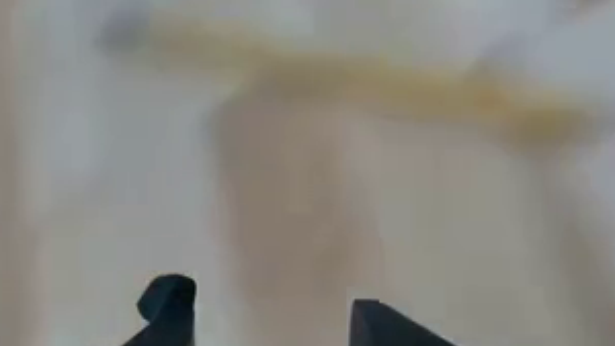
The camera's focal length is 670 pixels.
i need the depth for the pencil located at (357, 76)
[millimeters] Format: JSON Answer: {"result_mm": 216}
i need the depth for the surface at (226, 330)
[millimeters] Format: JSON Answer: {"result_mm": 206}
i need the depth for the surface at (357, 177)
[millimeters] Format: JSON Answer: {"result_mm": 205}
